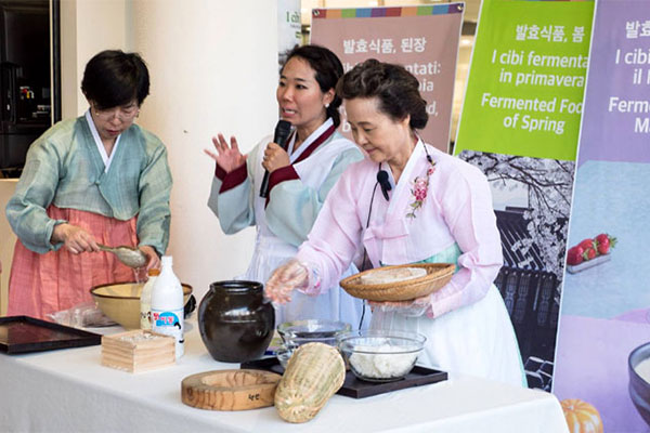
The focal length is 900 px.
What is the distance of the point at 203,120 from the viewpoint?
12.4 ft

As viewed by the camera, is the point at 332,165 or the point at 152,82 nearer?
the point at 332,165

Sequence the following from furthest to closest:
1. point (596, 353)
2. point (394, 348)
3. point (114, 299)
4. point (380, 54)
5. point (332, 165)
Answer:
point (380, 54), point (596, 353), point (332, 165), point (114, 299), point (394, 348)

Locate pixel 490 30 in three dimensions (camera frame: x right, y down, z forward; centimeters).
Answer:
(66, -74, 359)

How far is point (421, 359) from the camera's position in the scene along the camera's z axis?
7.48ft

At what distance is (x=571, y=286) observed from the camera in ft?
11.2

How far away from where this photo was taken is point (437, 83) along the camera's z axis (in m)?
3.84

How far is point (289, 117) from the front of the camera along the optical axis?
111 inches

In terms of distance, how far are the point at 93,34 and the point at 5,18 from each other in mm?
639

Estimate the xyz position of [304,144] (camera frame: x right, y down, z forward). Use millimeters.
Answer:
(-63, -228, 2861)

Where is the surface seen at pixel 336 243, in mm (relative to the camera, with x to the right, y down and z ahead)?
(31, 73, 2490)

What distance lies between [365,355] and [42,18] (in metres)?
3.24

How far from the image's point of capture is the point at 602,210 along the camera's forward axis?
3.35 m

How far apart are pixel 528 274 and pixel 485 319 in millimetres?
1193

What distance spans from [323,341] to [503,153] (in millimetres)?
1780

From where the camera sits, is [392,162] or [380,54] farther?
[380,54]

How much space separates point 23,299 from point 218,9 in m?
1.46

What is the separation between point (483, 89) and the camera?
3.61 meters

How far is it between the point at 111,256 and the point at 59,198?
26 cm

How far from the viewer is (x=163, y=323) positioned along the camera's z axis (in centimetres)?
212

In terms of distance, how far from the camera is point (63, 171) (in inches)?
116

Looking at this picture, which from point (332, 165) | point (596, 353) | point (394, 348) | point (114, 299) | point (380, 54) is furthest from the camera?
point (380, 54)
